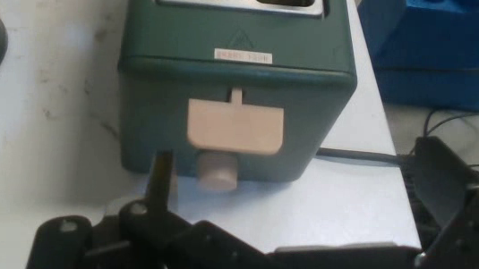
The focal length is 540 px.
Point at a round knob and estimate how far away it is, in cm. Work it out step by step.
Pixel: (217, 171)
Endpoints: (197, 171), (237, 171)
Apparent size = 237 - 197 = 40 px
Actual size: about 2.4 cm
Depth = focal length * actual size / apparent size = 540 * 2.4 / 40 = 32.4 cm
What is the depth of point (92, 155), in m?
0.409
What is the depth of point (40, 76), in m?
0.441
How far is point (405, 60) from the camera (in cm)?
98.7
